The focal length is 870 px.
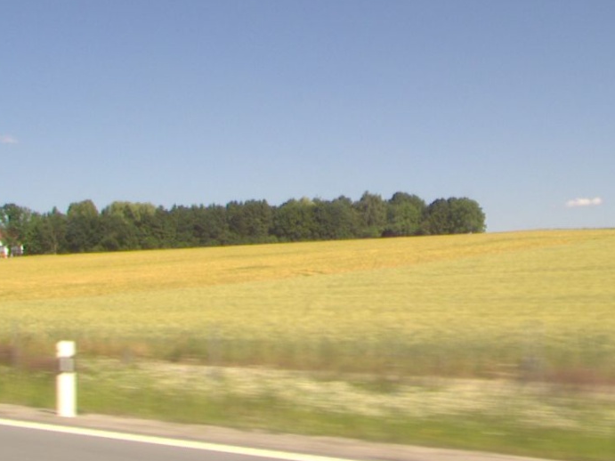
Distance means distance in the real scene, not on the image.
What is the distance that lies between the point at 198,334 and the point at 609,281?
88.8 feet

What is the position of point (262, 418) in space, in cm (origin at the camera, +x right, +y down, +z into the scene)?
(-58, 236, 1136)

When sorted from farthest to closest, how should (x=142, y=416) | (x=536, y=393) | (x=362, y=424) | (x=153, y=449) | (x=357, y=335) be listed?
(x=357, y=335), (x=142, y=416), (x=362, y=424), (x=536, y=393), (x=153, y=449)

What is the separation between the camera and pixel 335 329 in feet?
98.5

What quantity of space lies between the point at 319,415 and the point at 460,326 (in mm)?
16160

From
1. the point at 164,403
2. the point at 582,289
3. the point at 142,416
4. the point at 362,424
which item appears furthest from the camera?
the point at 582,289

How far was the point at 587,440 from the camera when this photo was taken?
9099 mm

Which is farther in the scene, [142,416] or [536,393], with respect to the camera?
[142,416]

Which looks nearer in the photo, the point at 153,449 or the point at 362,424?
the point at 153,449

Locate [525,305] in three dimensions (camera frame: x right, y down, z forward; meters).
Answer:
(9.20, 3.03, 35.88)

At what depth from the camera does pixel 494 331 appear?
26059mm

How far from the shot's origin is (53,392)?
15398 millimetres

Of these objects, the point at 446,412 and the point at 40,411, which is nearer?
the point at 446,412

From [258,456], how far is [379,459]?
1.27 metres

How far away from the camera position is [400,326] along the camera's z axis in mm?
28585

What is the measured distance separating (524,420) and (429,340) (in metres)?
16.2

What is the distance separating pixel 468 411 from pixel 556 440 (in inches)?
55.2

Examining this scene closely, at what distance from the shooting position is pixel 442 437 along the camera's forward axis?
1056cm

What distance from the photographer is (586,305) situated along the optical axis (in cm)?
3451

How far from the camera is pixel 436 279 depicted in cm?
6261

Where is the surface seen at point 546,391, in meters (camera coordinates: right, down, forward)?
(2.95, 1.89, 10.42)

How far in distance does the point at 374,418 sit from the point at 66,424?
157 inches

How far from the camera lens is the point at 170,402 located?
14125 millimetres
